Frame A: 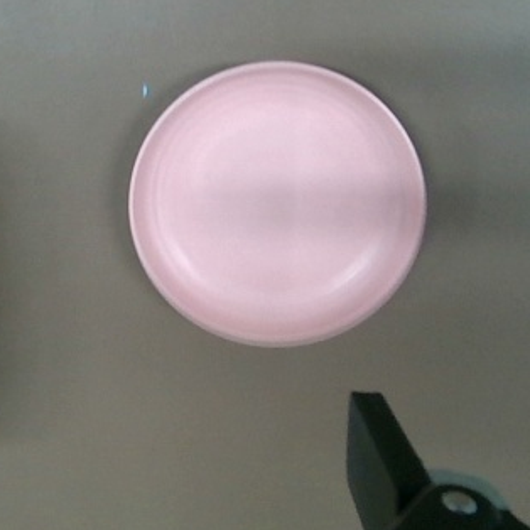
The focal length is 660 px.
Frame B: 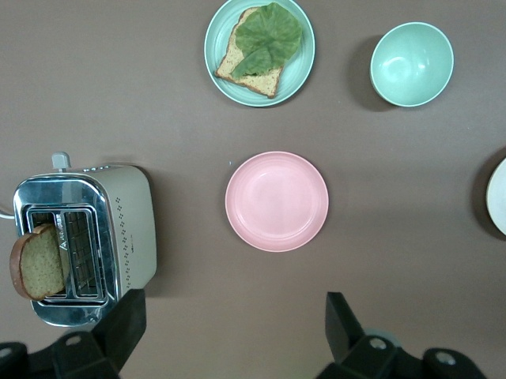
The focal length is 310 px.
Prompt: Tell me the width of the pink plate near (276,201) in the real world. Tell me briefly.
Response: Something like 7.9 in.

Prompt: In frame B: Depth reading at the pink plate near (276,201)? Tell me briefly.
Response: About 24.2 in.

